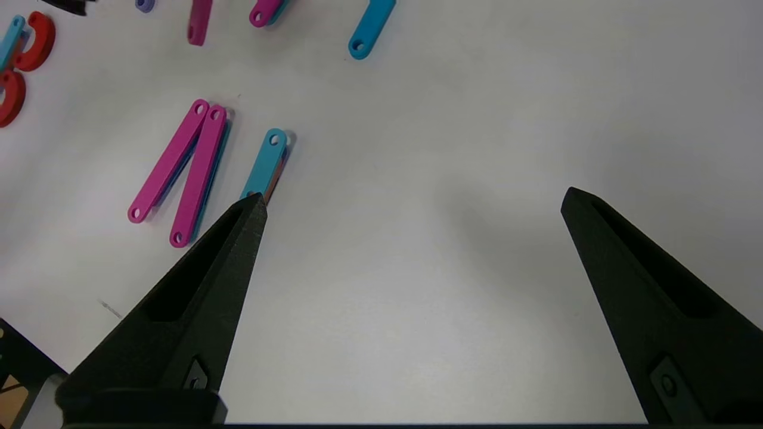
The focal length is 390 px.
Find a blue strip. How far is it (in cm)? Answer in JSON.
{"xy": [366, 40], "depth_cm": 31.1}
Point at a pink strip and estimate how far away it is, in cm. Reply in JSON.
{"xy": [170, 159], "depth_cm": 34.9}
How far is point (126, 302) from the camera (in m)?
0.355
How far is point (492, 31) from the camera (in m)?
0.289
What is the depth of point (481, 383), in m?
0.250
